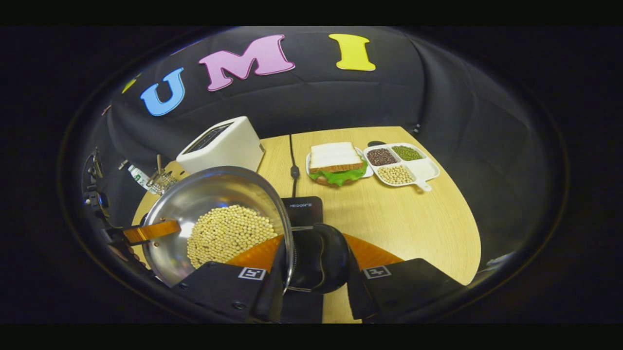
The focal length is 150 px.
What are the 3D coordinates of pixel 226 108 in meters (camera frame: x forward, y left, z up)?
(0.405, 0.328, 0.341)

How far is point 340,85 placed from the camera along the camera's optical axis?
37.7cm

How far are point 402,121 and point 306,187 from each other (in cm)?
58.1

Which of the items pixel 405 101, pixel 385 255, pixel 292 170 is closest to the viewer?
pixel 385 255

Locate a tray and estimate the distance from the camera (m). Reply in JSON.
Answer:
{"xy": [428, 169], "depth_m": 0.242}

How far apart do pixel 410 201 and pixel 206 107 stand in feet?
2.38

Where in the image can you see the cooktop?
(302,210)

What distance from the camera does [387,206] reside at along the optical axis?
0.21 m

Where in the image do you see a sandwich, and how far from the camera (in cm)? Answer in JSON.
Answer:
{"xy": [336, 163], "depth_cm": 25.5}

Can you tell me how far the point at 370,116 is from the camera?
0.49 meters

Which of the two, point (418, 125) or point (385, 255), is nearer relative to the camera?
point (385, 255)

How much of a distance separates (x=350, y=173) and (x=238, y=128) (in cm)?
25.2

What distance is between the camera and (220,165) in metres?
0.23

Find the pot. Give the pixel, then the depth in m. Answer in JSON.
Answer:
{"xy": [214, 204], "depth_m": 0.205}

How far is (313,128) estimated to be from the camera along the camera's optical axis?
21.15 inches

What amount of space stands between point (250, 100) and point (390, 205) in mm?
555

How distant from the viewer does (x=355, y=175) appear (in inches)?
9.91

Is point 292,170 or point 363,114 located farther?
point 363,114

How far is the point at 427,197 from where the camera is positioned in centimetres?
20.4

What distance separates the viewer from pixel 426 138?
0.51 meters

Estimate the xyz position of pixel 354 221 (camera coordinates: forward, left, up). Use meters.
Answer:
(0.208, -0.063, -0.059)
